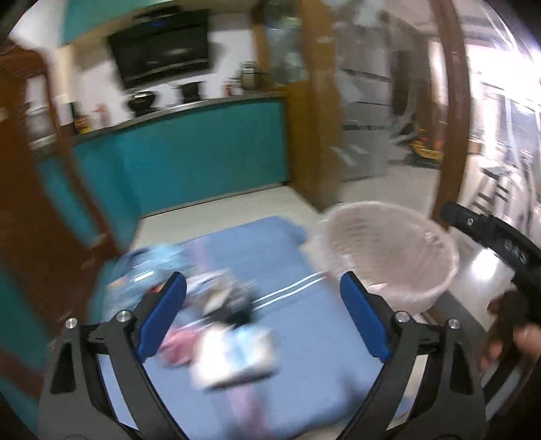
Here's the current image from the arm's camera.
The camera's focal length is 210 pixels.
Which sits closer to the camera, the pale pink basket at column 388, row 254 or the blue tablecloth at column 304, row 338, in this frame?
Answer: blue tablecloth
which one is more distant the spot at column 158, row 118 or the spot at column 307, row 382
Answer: spot at column 158, row 118
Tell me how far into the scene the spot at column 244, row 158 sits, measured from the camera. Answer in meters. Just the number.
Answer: 1.55
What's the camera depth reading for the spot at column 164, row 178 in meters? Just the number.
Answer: 1.43
